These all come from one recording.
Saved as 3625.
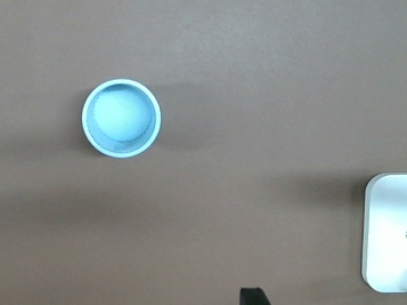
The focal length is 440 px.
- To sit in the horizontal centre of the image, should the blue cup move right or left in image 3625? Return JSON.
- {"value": "right"}
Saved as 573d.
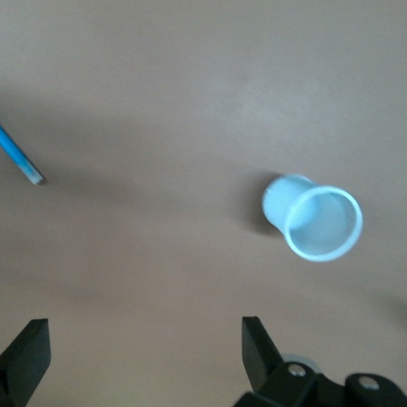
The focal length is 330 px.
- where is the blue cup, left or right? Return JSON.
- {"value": "right"}
